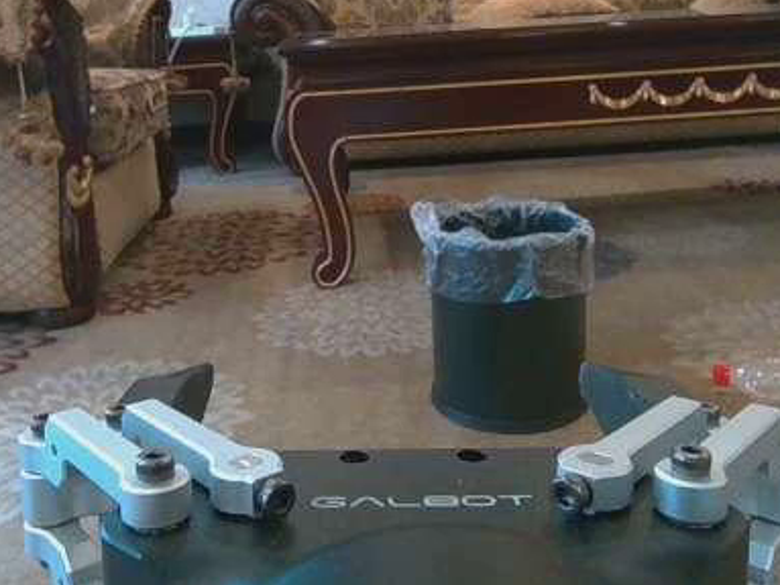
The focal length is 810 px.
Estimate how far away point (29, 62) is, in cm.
133.6
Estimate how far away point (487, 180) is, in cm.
258.2
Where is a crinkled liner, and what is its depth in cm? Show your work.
Position in the image: (497, 251)
Opposite edges: (424, 250), (591, 250)
Size in pixels = 591 - 424 = 167 px
True size ≈ 21.9 cm
Depth = focal length × true size / size in pixels = 810 × 21.9 / 167 = 106.2 cm
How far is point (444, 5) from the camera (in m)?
3.320
